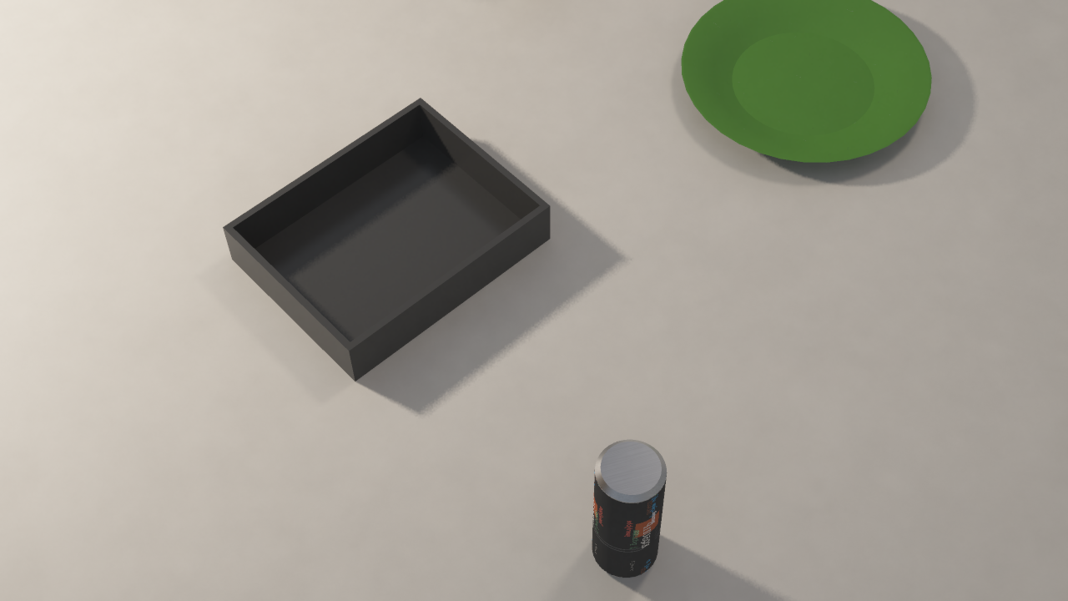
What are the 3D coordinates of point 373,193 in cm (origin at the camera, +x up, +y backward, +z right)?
(10.2, -144.4, -15.3)

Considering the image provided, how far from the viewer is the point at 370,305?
1.368 m

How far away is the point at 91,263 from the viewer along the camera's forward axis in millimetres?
1404

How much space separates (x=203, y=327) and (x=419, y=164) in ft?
0.865

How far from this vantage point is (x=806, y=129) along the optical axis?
4.861ft

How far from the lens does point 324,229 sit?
4.655ft

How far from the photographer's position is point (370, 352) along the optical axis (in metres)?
1.312

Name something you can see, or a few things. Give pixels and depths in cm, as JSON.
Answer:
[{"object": "can", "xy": [627, 507], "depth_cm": 111.2}, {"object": "tray", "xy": [388, 236], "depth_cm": 141.3}]

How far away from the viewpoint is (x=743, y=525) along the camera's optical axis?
1.237 metres

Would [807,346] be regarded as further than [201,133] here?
No

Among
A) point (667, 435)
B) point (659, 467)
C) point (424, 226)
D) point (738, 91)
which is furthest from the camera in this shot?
point (738, 91)

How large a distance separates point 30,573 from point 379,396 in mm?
317

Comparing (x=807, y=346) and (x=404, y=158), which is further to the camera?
(x=404, y=158)

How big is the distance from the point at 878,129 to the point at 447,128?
0.415 meters

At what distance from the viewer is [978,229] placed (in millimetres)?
1412

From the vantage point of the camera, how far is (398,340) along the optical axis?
1332 millimetres

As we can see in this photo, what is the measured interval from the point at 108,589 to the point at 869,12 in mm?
925

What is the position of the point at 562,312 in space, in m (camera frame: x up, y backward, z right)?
(-0.011, -1.364, 0.026)
